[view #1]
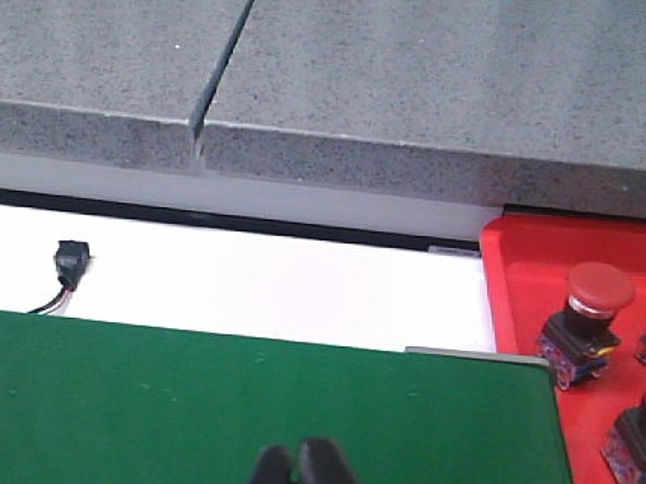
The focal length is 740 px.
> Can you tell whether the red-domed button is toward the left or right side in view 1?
Right.
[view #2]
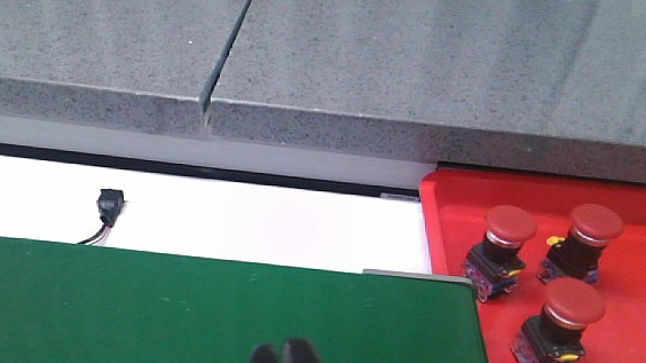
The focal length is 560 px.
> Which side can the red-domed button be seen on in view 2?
Right.
